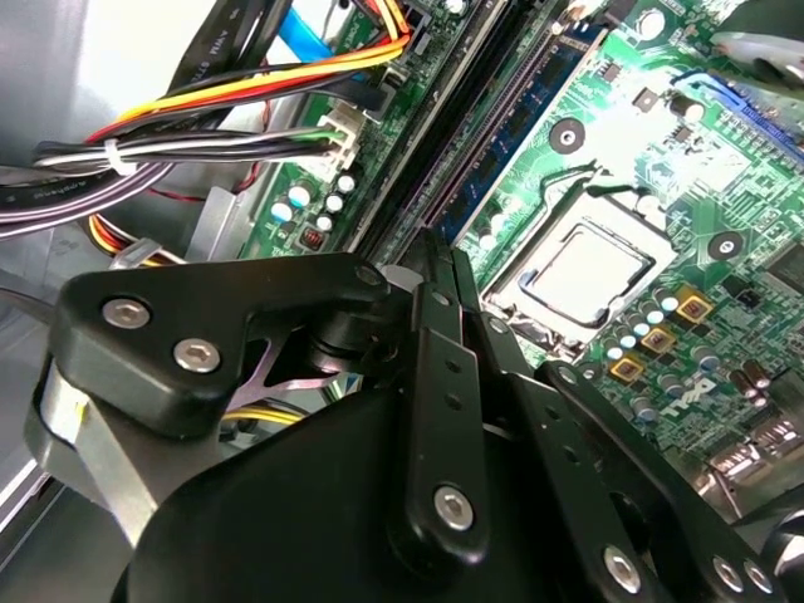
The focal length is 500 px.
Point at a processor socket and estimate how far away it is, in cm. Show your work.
Location: (593, 256)
Endpoints: (536, 322), (633, 211)
Apparent size = √((633 - 536)² + (322 - 211)²) = 147 px
Physical size ≈ 5.6 cm
Distance = focal length × physical size / apparent size = 500 × 5.6 / 147 = 19.0 cm
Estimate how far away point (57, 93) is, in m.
0.195
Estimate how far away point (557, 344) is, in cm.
21.0
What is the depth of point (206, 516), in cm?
5.5
